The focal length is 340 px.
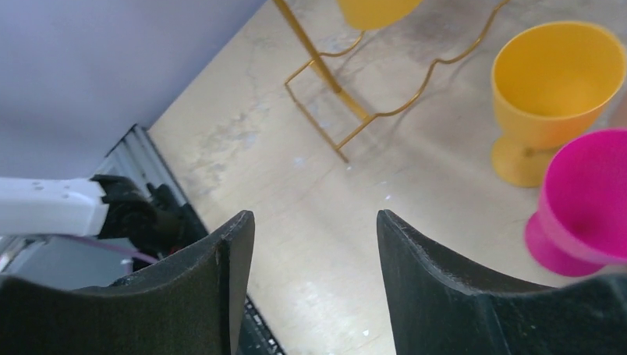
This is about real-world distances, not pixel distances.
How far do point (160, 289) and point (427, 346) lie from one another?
2.45 inches

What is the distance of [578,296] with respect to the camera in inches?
1.49

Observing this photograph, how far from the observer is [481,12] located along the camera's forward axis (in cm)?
47.1

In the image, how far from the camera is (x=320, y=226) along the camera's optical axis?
1.518 ft

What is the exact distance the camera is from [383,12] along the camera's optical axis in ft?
0.937

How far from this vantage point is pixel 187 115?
66.6cm

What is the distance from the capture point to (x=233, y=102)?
62.3 cm

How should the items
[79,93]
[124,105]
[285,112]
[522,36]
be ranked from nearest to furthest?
[522,36]
[285,112]
[79,93]
[124,105]

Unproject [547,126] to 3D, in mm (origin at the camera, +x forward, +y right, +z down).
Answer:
(242, 171, -37)

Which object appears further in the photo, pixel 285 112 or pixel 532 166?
pixel 285 112

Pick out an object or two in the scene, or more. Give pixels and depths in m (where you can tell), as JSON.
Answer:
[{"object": "yellow cup-glass", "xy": [555, 90]}, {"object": "magenta glass", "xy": [593, 191]}, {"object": "desk", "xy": [309, 161], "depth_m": 0.507}]

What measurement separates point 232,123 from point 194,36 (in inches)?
8.56

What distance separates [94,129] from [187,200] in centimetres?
27.0

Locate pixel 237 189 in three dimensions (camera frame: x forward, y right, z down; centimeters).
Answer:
(54.8, -12.2, 2.0)

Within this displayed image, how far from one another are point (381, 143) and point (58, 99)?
22.53 inches

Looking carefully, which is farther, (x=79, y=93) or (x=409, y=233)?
(x=79, y=93)

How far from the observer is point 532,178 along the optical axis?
369mm

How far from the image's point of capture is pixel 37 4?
512 millimetres
